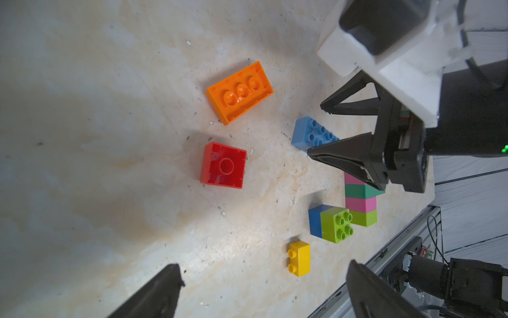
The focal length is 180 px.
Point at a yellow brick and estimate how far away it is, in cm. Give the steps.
Location: (299, 252)
Edge pixels: (289, 258), (310, 258)
Size in the image = 310 - 289 = 21 px
Actual size ≈ 2.4 cm
Depth = focal length × actual size / size in the image = 180 × 2.4 / 21 = 20.6 cm
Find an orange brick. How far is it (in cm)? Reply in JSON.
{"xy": [239, 92], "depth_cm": 16.6}
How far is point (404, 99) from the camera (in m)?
0.10
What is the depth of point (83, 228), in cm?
11.4
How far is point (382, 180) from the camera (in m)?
0.14
